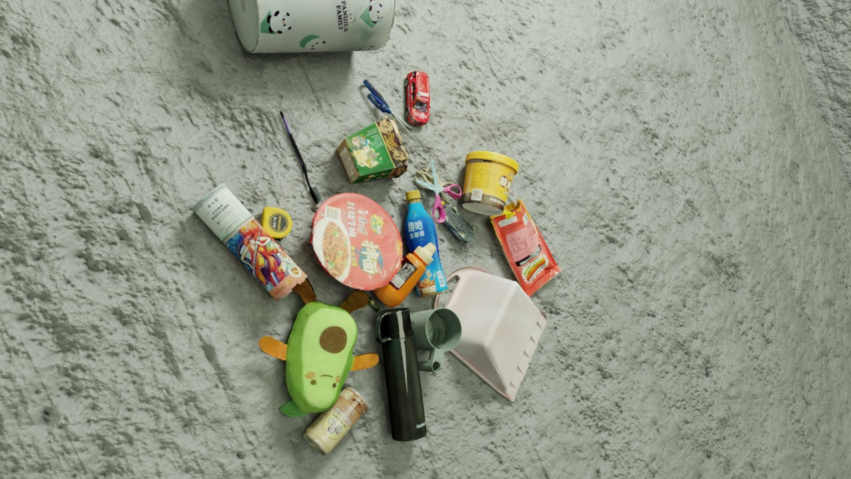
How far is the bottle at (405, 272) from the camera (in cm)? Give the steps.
Opposite edges: (435, 245), (382, 303)
Actual span parallel to the image plane ~ 15.3 cm
Span in pixels = sqrt((435 - 382)**2 + (303 - 245)**2) = 79 px
Focal length ~ 610 px
Depth = focal length * actual span / span in pixels = 610 * 15.3 / 79 = 118.1 cm
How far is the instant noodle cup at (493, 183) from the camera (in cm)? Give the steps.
Opposite edges: (490, 151), (490, 215)
Actual span parallel to the image plane ~ 14.1 cm
Span in pixels = 215 - 151 = 64 px
Depth = focal length * actual span / span in pixels = 610 * 14.1 / 64 = 134.4 cm
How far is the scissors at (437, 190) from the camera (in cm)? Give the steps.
Opposite edges: (430, 160), (442, 223)
Actual span parallel to the image plane ~ 13.5 cm
Span in pixels = sqrt((442 - 430)**2 + (223 - 160)**2) = 64 px
Depth = focal length * actual span / span in pixels = 610 * 13.5 / 64 = 128.7 cm
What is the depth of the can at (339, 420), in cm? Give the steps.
Opposite edges: (360, 394), (312, 446)
Actual span parallel to the image plane ~ 12.8 cm
Span in pixels = sqrt((360 - 312)**2 + (446 - 394)**2) = 71 px
Depth = focal length * actual span / span in pixels = 610 * 12.8 / 71 = 110.0 cm
